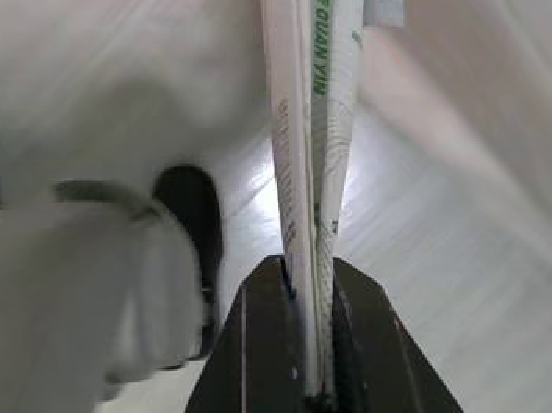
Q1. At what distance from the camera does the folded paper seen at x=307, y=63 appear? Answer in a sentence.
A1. The camera's distance to the folded paper seen at x=307, y=63 comes out to 10.3 cm.

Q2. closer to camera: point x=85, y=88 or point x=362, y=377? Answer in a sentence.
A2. The nearer to the camera, of point x=85, y=88 and point x=362, y=377, is point x=362, y=377.

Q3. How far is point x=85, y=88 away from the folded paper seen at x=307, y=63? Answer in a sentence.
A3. The distance separating point x=85, y=88 and the folded paper seen at x=307, y=63 is roughly 53.7 cm.

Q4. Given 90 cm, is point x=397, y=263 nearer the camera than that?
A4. Yes.

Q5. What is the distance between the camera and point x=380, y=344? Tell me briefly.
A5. The camera's distance to point x=380, y=344 comes out to 7.8 cm.

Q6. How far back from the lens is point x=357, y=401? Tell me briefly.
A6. The range from the camera to point x=357, y=401 is 7.2 cm.

